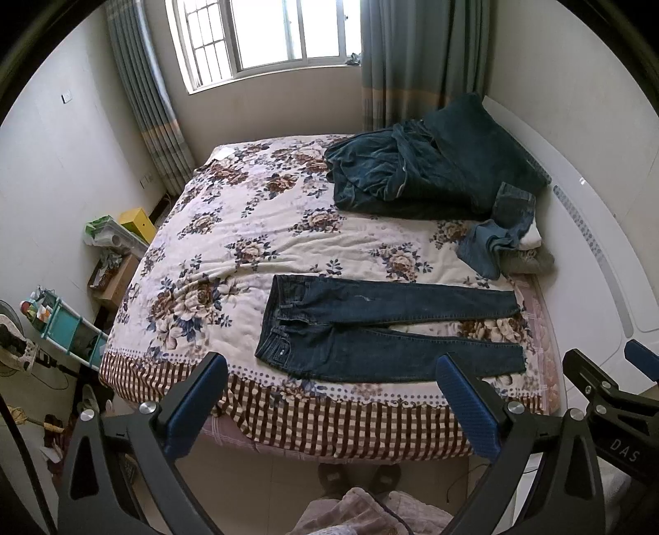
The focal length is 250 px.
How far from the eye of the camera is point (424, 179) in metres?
0.956

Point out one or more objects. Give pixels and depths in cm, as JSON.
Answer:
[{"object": "bed", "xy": [246, 230], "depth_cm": 106.8}]

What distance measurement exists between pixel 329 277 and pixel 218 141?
1851 millimetres

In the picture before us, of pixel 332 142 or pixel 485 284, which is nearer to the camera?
pixel 485 284

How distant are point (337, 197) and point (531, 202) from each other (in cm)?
89.1

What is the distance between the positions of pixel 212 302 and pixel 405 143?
1.127 m

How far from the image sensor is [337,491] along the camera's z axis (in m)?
0.770

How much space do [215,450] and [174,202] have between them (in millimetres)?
2265

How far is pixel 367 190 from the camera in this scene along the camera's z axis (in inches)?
42.18

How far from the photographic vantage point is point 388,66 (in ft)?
3.869

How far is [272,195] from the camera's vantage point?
119.9 centimetres

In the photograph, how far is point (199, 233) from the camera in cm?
108.7

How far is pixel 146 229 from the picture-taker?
161.4 centimetres

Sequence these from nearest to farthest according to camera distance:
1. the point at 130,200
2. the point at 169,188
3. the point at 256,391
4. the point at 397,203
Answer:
the point at 256,391, the point at 397,203, the point at 130,200, the point at 169,188

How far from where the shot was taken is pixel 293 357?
727 millimetres

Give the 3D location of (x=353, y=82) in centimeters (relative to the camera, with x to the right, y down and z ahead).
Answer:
(15.1, -141.3, 140.4)

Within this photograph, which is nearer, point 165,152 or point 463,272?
point 463,272

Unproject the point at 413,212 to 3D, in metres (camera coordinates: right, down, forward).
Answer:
(0.354, -0.287, 1.032)
